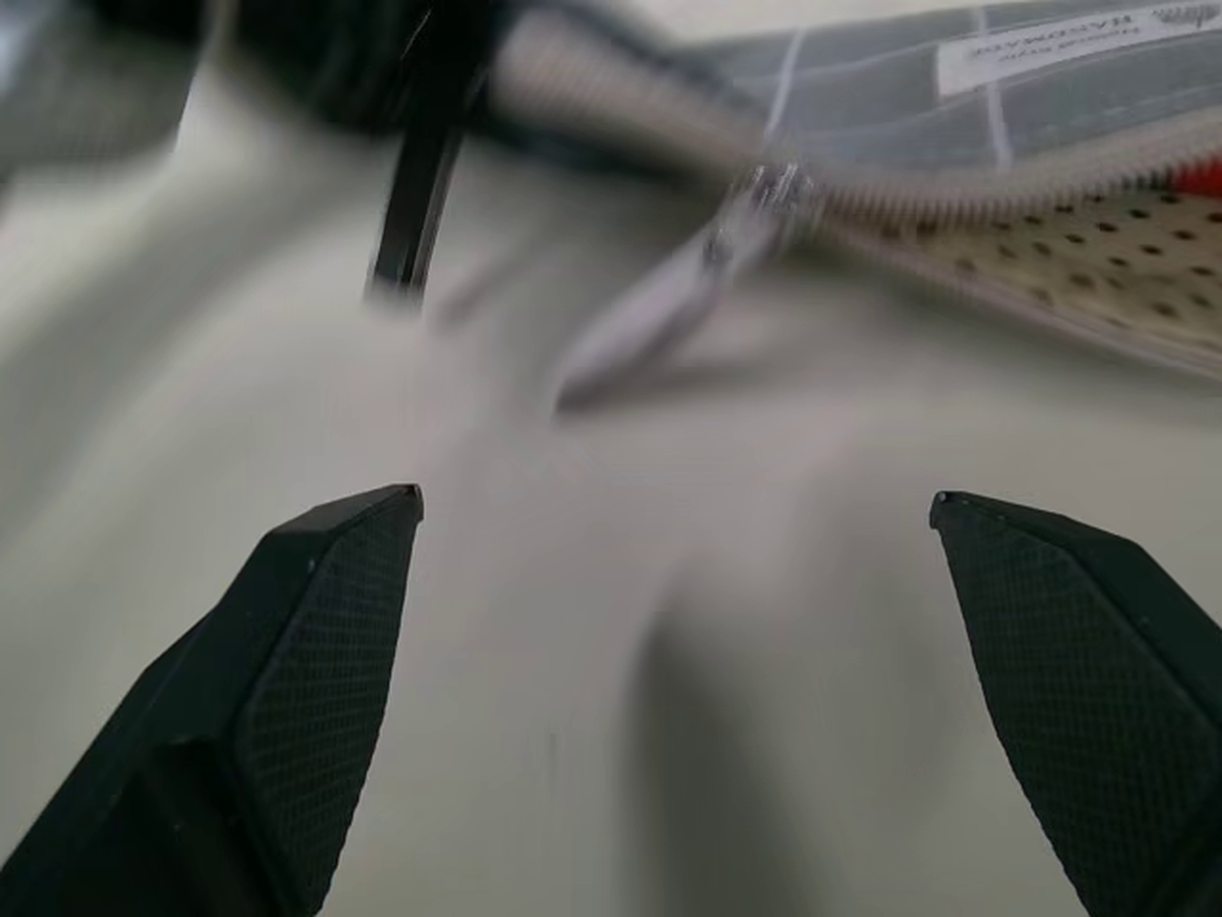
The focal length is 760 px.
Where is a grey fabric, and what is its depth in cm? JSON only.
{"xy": [867, 67], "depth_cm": 15.9}
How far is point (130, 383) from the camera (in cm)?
21.9
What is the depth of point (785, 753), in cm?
11.3
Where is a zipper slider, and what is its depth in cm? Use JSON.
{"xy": [774, 205], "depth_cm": 13.3}
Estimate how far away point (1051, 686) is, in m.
0.076
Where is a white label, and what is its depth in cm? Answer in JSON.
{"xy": [974, 62], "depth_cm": 15.0}
